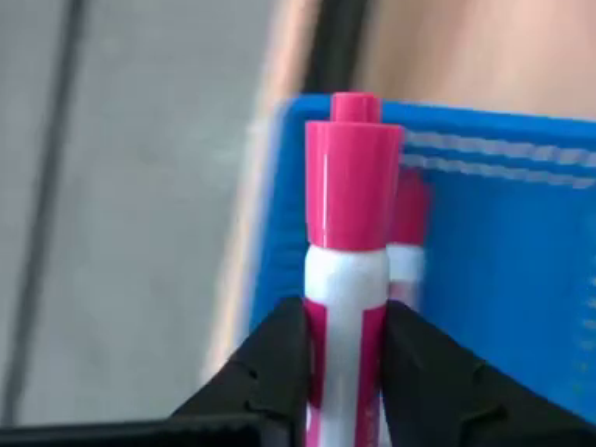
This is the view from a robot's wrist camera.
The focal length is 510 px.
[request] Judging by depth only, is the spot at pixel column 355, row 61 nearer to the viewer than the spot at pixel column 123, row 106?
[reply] Yes.
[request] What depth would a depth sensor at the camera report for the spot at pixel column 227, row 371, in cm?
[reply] 7.1cm.
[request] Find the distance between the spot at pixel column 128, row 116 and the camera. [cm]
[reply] 129.2cm.
